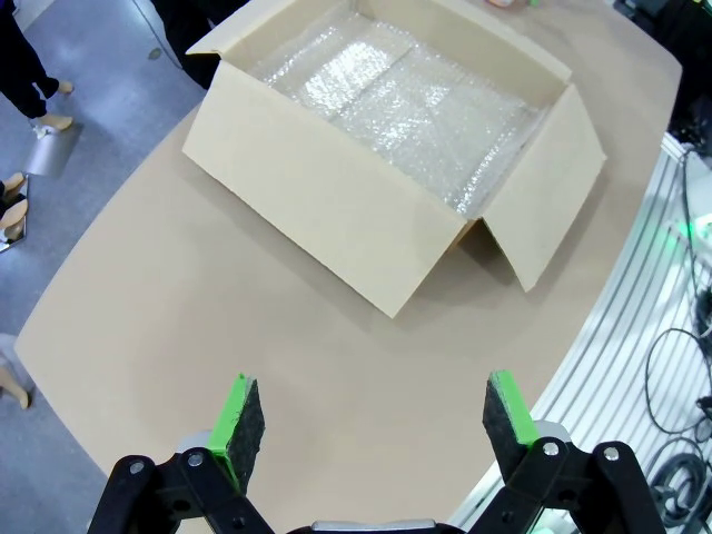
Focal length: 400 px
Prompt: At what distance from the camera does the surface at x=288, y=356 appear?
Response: I'd estimate 44.0 centimeters.

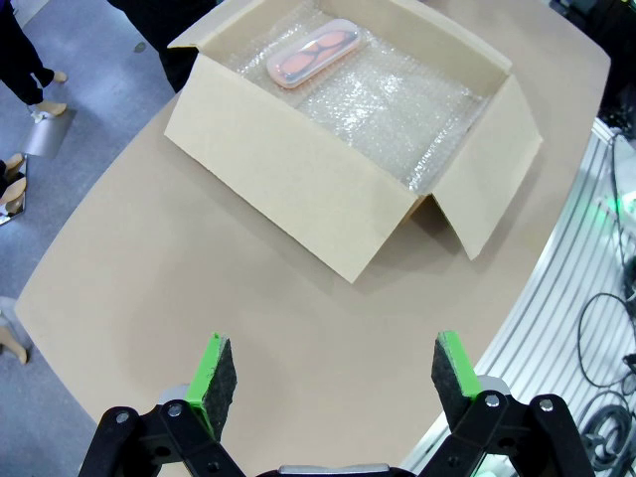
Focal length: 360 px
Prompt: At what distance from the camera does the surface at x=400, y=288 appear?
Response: I'd estimate 45.1 centimeters.

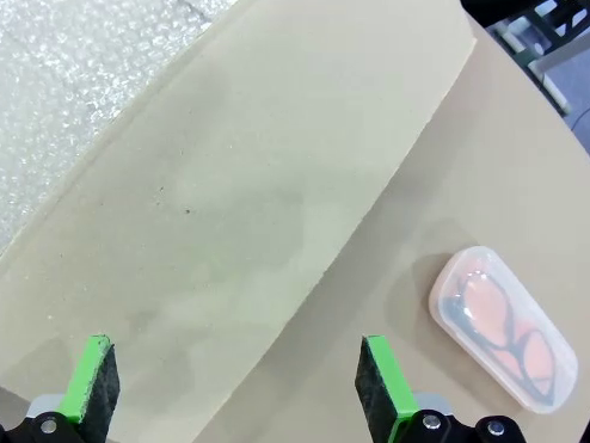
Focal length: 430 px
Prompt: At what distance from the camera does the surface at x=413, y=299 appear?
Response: I'd estimate 27.9 centimeters.

